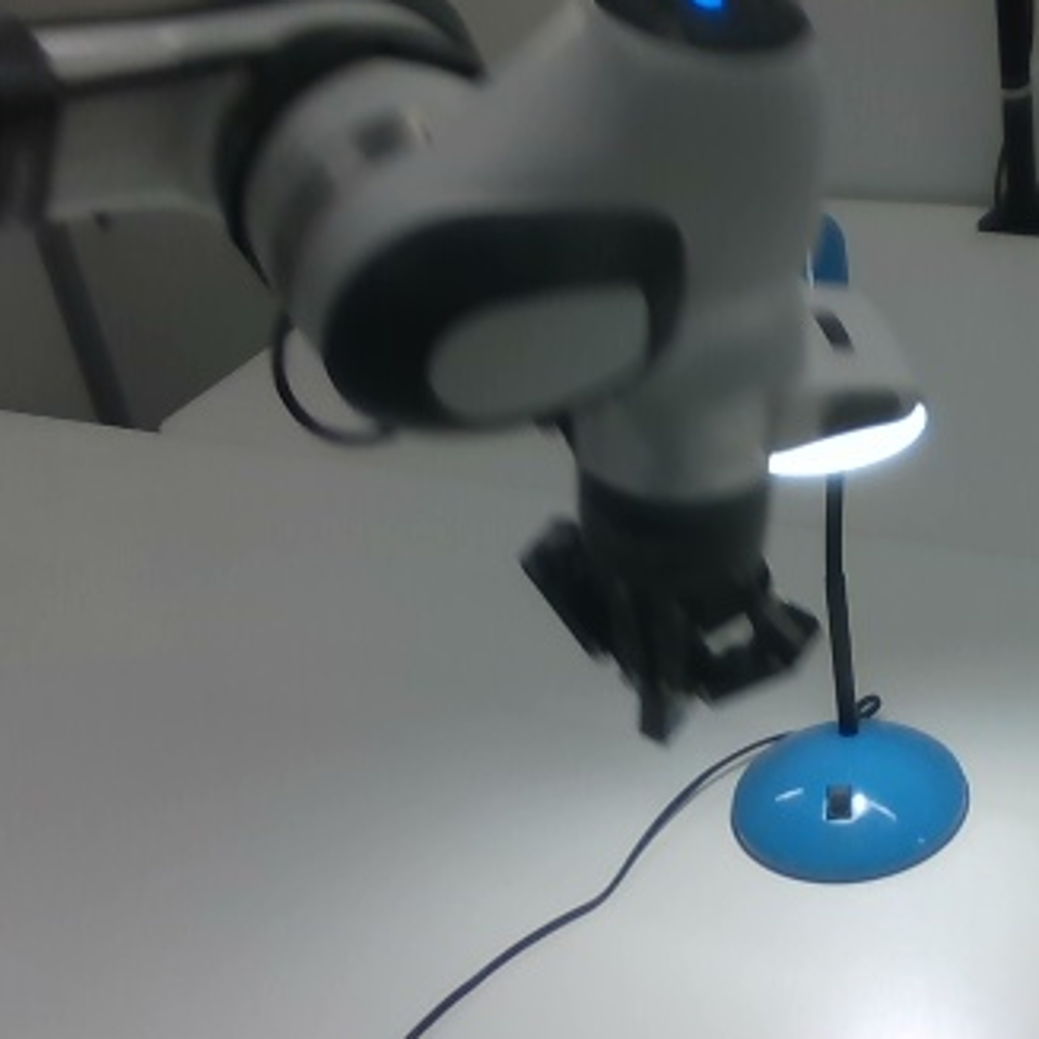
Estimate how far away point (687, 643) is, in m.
0.768
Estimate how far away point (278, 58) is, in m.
0.599
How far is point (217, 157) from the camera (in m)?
0.614
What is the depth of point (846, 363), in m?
0.685
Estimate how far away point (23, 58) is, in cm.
57.5
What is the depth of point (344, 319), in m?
0.559
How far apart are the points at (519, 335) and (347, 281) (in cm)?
5.2
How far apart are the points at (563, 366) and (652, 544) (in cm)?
13.3
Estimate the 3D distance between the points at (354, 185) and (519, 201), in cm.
4.8
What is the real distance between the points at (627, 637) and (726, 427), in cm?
15.1
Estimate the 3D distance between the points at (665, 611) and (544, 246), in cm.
22.5
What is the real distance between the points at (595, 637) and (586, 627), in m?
0.006
